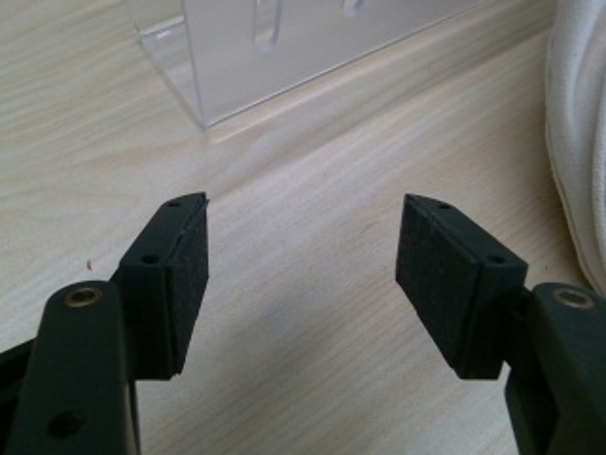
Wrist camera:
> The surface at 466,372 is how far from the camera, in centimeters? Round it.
8 cm
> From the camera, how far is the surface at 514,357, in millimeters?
74 mm
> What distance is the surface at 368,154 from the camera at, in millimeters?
172 mm
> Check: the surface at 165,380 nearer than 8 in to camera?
yes
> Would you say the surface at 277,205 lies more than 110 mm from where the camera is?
yes
